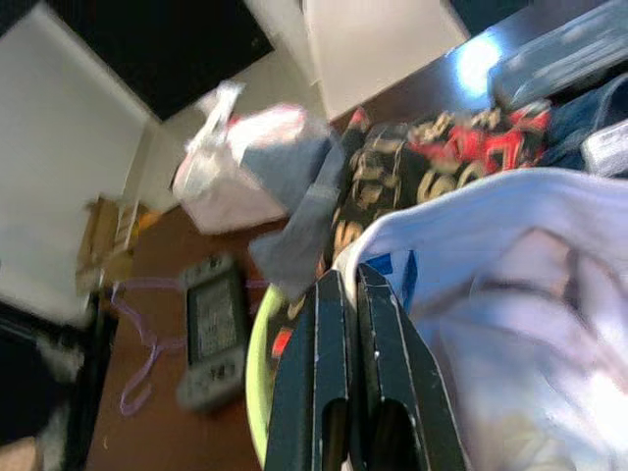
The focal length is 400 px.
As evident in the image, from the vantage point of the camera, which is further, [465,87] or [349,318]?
[465,87]

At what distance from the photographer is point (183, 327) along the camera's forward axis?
581 mm

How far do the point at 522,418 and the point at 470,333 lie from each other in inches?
1.24

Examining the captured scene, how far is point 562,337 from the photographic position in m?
0.141

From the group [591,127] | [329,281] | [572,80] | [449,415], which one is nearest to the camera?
[449,415]

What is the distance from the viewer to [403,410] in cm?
6.3

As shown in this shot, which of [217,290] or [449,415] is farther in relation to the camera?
[217,290]

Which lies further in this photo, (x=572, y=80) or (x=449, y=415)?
(x=572, y=80)

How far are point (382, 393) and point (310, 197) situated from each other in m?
0.259

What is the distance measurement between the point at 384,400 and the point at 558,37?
54.8cm

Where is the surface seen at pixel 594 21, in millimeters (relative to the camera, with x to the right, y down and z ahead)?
(314, -241, 449)

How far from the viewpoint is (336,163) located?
32.4 cm

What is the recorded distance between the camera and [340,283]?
3.57 inches

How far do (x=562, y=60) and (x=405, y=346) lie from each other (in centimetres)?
49.7

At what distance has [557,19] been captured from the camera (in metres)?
0.539

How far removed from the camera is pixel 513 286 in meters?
0.144

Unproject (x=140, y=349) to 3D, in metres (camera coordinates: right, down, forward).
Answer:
(-0.265, 0.174, 0.602)

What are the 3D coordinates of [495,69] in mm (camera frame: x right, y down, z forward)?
(224, -207, 495)

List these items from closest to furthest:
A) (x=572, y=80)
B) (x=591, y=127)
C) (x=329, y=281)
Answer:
(x=329, y=281)
(x=591, y=127)
(x=572, y=80)

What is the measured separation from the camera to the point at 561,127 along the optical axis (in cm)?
30.9

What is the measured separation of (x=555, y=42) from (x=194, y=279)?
21.77 inches

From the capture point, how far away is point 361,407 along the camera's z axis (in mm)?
70

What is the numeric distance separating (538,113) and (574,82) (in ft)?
0.485
